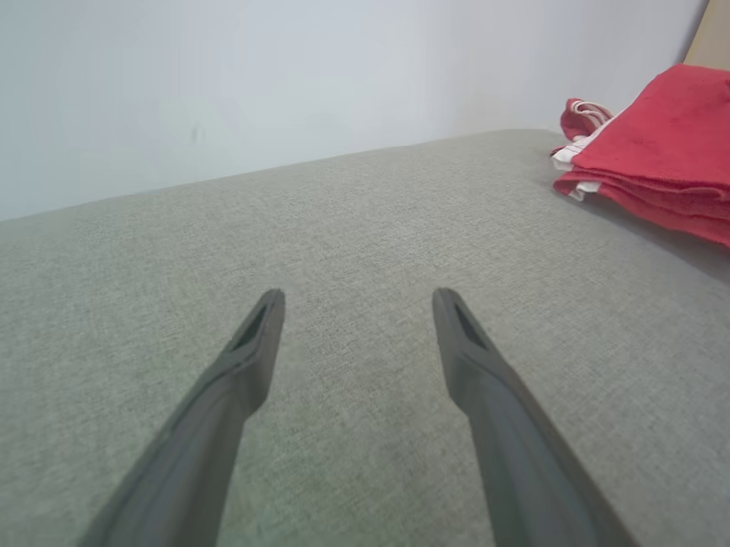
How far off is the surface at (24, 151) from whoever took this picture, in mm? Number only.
364
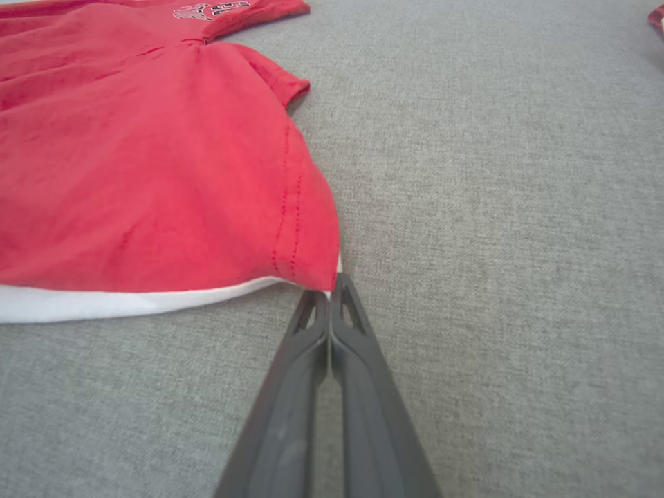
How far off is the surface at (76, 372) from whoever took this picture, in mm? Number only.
112
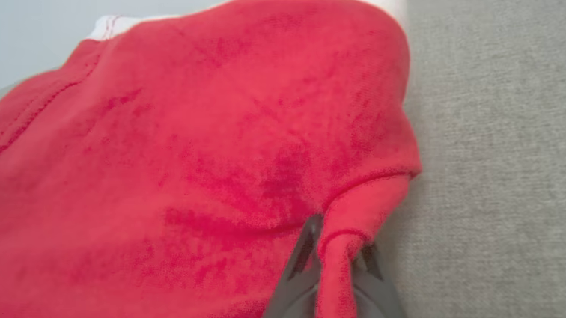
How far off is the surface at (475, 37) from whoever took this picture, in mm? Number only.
168
